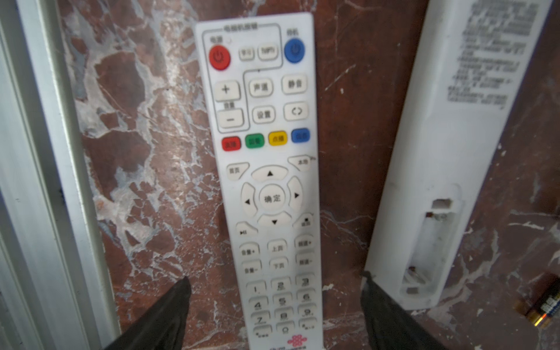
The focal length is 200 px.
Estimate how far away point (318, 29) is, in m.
0.094
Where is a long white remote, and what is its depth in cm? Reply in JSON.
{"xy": [257, 52], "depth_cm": 8.3}
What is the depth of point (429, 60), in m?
0.089
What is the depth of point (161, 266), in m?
0.128
